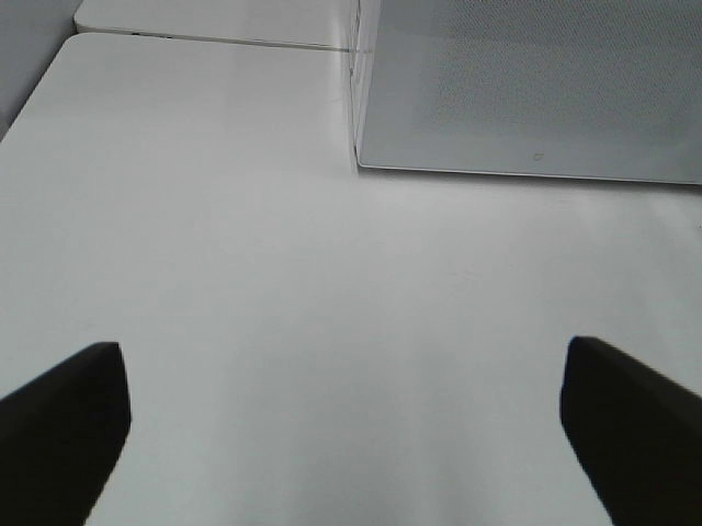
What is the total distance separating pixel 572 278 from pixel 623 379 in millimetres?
402

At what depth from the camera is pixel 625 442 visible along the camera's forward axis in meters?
0.10

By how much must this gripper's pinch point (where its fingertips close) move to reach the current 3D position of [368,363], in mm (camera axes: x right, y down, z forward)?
(14, 62, 288)

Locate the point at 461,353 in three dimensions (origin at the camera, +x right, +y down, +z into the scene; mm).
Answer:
(87, 88, 419)

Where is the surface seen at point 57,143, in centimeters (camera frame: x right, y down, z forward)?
(-30.2, -10.0, 56.6)

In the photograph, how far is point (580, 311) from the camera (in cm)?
45.0

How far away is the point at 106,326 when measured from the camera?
1.372 ft

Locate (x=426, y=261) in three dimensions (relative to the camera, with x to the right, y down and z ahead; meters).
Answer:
(0.068, 0.020, 0.478)

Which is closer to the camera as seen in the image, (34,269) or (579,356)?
(579,356)

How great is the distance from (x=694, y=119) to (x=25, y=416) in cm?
57.0

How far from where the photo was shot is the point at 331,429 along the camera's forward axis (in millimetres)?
373

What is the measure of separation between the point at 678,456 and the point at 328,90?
0.62m

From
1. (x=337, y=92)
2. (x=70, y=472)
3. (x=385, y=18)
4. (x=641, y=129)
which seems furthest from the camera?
(x=337, y=92)

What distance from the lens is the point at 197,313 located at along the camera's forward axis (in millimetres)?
430

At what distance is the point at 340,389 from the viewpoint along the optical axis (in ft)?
1.29

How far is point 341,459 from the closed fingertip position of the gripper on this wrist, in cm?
26.5

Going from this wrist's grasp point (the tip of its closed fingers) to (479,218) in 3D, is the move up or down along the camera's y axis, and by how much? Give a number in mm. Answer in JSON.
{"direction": "up", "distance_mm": 51}

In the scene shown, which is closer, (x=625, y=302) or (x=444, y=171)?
(x=625, y=302)

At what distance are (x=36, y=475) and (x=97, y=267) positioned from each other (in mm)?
402

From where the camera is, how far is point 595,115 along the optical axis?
496 millimetres

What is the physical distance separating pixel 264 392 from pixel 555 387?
213mm

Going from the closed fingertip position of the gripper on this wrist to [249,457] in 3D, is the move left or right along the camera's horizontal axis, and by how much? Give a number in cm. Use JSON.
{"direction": "left", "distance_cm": 6.5}

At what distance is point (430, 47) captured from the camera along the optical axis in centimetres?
44.5

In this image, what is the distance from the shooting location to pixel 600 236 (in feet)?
1.68

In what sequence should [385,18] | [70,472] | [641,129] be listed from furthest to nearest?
[641,129] > [385,18] > [70,472]

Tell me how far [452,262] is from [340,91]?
0.953ft
